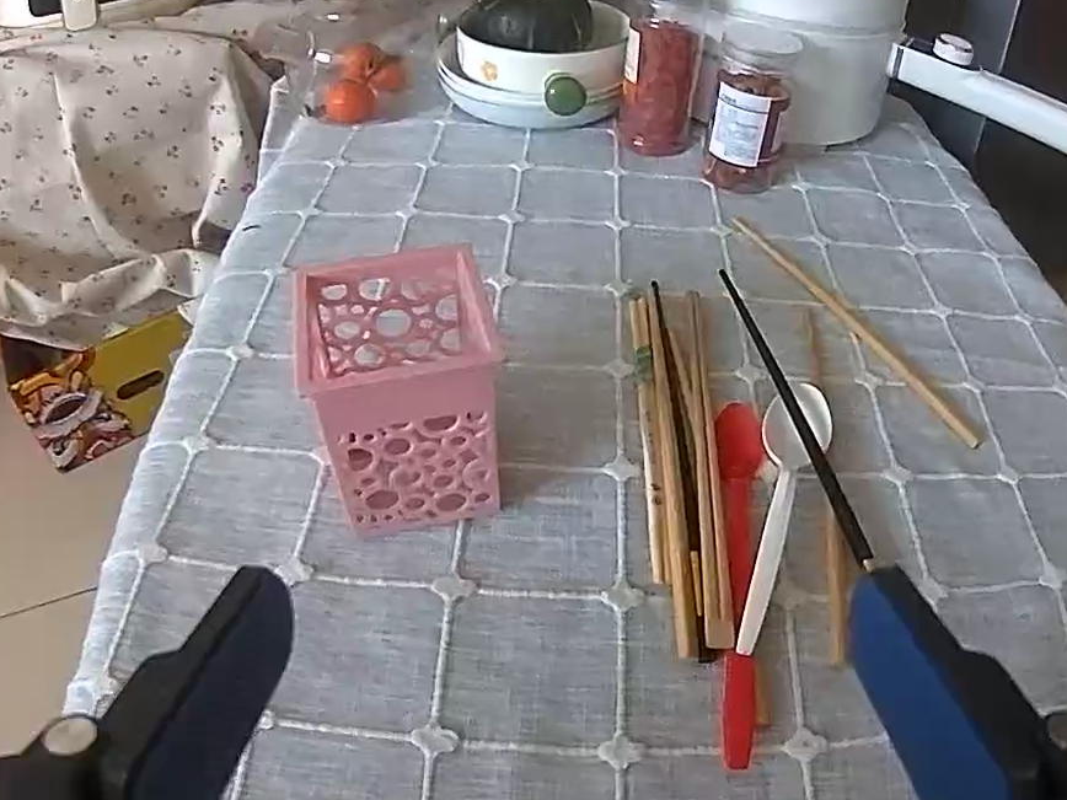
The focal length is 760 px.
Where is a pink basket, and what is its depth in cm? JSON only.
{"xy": [425, 369], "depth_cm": 26.6}
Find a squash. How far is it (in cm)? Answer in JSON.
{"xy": [541, 14], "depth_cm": 55.9}
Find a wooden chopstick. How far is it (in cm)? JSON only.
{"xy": [856, 325], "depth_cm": 43.8}
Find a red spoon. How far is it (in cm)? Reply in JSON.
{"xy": [739, 429], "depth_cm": 37.0}
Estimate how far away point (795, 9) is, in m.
0.50
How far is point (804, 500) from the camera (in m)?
0.35
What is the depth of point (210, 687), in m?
0.08
